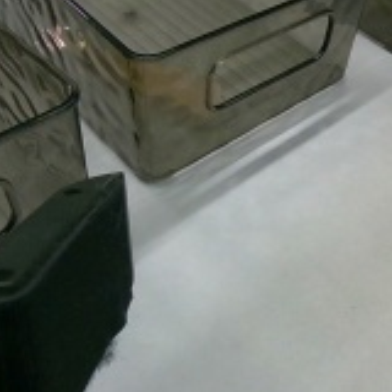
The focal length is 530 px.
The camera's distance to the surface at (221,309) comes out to 223 mm.
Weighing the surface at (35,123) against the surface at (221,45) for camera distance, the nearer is the surface at (35,123).
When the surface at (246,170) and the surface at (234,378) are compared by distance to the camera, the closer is the surface at (234,378).
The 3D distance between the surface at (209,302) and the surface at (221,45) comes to 108 mm.
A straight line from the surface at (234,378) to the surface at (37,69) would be 137 mm long.
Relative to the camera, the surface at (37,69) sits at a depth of 207 mm.
